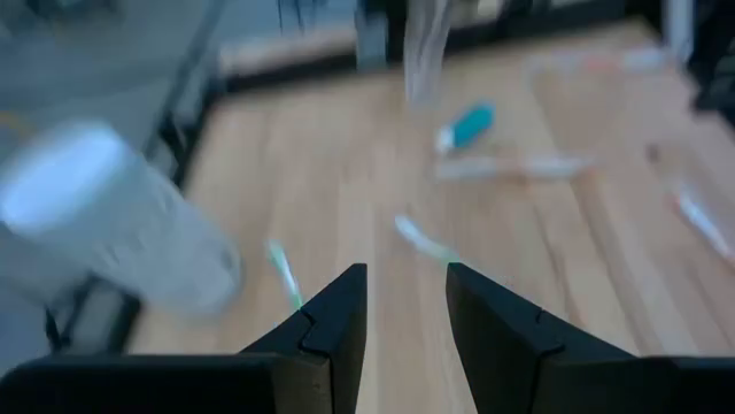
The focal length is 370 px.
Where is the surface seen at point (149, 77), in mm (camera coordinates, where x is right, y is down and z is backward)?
(-1511, -910, -2526)

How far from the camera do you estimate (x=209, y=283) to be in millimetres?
404

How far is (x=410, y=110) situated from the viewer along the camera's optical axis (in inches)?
21.89

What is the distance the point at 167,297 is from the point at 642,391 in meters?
0.425

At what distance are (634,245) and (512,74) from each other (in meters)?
0.304

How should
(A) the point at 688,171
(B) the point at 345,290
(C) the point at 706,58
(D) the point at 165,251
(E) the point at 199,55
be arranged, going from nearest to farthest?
(B) the point at 345,290
(D) the point at 165,251
(A) the point at 688,171
(C) the point at 706,58
(E) the point at 199,55

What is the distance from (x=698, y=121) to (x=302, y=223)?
495mm

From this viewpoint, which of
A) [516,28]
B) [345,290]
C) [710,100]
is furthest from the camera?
[516,28]

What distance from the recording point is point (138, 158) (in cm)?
31.6

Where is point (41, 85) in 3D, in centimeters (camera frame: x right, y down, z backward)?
(-250.9, -95.3, -281.2)

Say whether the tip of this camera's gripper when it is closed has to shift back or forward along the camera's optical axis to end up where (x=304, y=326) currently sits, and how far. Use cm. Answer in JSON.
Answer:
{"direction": "back", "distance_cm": 4.2}

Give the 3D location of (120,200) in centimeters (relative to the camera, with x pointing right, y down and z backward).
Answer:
(-20.1, -0.8, -29.5)

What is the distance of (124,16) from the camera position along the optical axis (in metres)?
3.218

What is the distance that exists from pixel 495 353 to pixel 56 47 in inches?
171.53

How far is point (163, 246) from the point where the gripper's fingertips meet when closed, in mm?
308

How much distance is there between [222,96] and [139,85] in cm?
232.7

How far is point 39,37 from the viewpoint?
3356mm

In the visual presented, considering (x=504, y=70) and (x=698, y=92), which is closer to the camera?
(x=698, y=92)

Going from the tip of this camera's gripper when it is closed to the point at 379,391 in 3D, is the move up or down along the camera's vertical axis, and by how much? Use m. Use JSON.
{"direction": "down", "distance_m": 0.152}

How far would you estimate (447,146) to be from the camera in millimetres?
488

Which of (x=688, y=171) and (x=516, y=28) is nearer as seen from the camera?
(x=688, y=171)

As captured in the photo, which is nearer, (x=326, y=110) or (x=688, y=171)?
(x=688, y=171)

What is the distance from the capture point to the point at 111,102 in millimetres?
2453

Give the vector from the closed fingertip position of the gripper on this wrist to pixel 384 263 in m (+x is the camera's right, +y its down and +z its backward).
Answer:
(0.005, 0.041, -0.314)

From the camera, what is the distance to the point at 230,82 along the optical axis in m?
0.681

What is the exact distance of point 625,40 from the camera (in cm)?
53.9

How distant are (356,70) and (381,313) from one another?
0.423m
